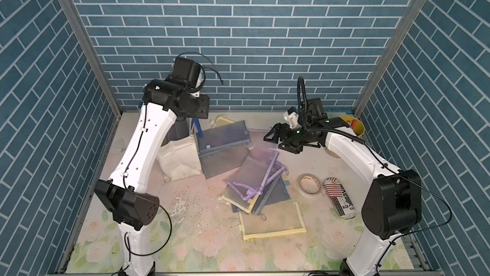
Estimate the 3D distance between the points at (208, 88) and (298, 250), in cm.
75.9
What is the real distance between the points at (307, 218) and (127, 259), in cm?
60.5
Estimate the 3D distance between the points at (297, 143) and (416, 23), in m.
0.63
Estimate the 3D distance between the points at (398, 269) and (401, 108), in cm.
56.5
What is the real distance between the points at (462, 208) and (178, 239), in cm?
85.9
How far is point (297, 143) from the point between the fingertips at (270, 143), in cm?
12.6
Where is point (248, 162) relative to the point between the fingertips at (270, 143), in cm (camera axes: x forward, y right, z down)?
12.8, -7.0, 8.4
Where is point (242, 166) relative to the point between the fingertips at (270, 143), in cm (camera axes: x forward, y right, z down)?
10.5, -9.7, 9.8
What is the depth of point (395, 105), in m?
0.99
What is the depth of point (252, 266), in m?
0.80
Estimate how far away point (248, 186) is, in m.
0.94
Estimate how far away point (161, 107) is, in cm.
51.8
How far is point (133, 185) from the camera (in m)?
0.47
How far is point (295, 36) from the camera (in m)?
0.97
